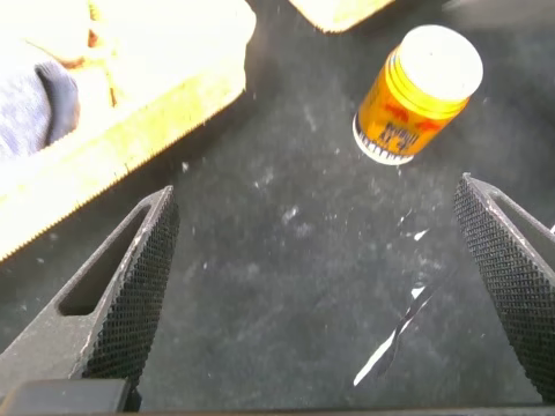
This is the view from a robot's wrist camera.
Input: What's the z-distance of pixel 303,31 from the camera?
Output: Around 359 mm.
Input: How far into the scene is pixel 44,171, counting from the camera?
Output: 215 mm.
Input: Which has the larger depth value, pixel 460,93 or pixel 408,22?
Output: Pixel 408,22, by depth.
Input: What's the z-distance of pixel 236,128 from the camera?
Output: Looks like 312 mm.
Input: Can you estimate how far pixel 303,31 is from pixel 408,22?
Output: About 118 mm, straight-line.
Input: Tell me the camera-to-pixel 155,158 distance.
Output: I'd say 293 mm.
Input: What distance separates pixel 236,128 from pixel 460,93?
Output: It's about 170 mm.
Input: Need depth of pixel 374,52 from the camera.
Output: It's 363 mm away.
